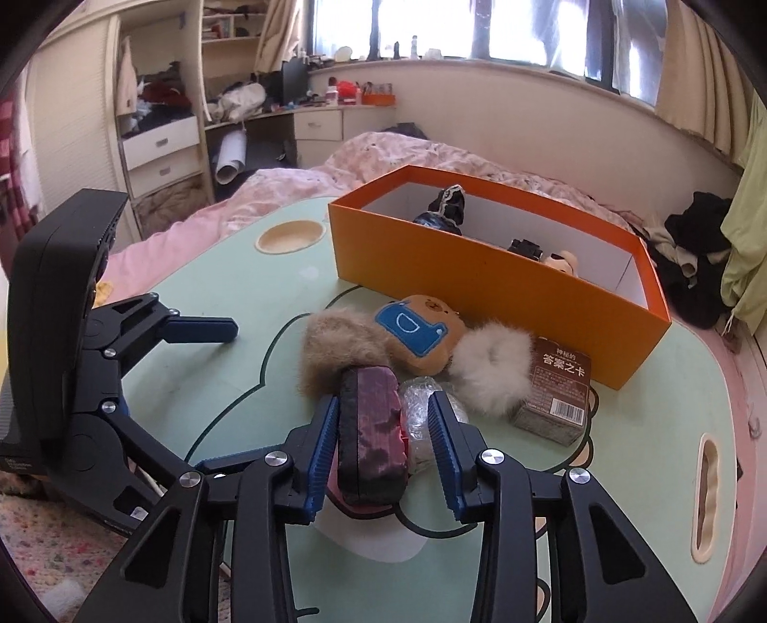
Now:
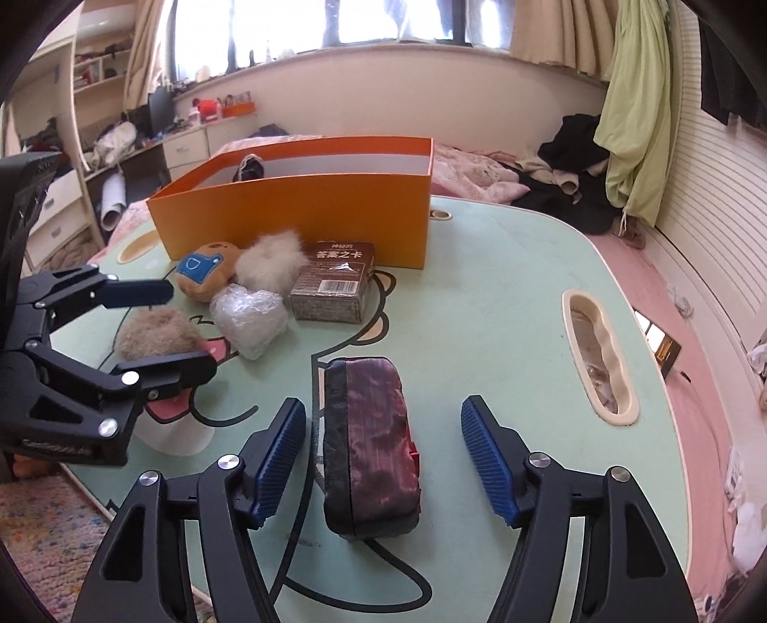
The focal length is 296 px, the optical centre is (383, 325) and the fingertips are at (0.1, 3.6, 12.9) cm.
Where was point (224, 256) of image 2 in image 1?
[448, 327]
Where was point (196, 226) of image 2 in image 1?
[392, 261]
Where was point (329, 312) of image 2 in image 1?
[548, 431]
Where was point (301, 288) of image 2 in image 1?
[535, 403]
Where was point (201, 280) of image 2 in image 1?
[421, 353]
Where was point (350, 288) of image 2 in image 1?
[578, 417]
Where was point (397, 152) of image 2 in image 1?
[605, 240]
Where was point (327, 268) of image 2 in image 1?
[556, 382]
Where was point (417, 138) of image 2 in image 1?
[626, 234]
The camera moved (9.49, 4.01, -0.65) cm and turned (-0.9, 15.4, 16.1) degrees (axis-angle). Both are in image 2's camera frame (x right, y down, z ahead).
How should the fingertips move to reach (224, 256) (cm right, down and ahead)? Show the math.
Same point in image 1: (448, 327)
Lens distortion: too large to triangulate
Estimated depth ≈ 17.1 cm
Right of the camera ≈ -10.5 cm
Down from the camera ≈ -4.6 cm
Offset = (right, down, depth) - fingertips = (-10.5, -4.6, 17.1) - (0.1, 3.6, 12.9) = (-10.6, -8.2, 4.2) cm
If I closed now, would that point be between the fingertips? no
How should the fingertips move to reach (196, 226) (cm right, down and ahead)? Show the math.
Same point in image 1: (392, 261)
Lens distortion: too large to triangulate
Estimated depth ≈ 19.3 cm
Right of the camera ≈ -14.9 cm
Down from the camera ≈ -8.0 cm
Offset = (right, down, depth) - fingertips = (-14.9, -8.0, 19.3) - (0.1, 3.6, 12.9) = (-15.0, -11.6, 6.4) cm
If I closed now, would that point be between the fingertips? no
